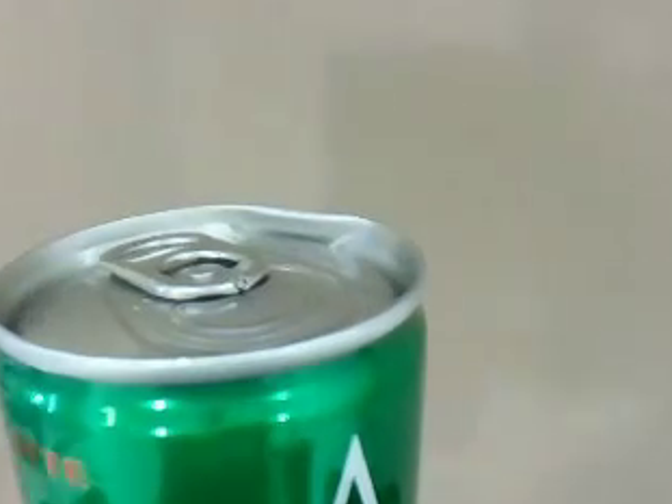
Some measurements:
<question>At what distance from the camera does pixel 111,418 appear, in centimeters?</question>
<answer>8.7cm</answer>
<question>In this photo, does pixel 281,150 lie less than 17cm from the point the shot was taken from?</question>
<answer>No</answer>
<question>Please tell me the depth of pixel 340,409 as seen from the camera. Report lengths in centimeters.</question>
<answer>9.2cm</answer>
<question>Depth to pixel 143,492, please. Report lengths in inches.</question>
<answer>3.5in</answer>
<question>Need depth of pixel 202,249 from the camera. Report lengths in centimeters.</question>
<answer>11.9cm</answer>
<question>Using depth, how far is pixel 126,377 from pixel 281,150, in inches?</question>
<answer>6.9in</answer>
